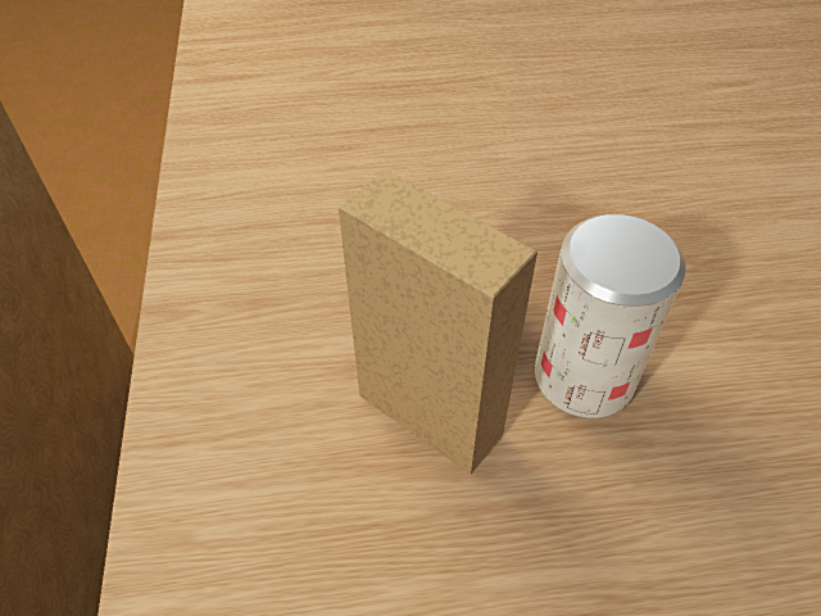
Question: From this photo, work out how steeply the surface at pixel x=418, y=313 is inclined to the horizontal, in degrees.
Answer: 90°.

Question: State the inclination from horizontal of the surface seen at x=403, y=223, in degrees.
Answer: 0°.

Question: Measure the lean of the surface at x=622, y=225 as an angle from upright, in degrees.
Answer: 90°.

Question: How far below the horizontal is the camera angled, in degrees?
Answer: 51°.

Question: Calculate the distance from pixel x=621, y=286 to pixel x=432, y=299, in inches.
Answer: 4 inches.

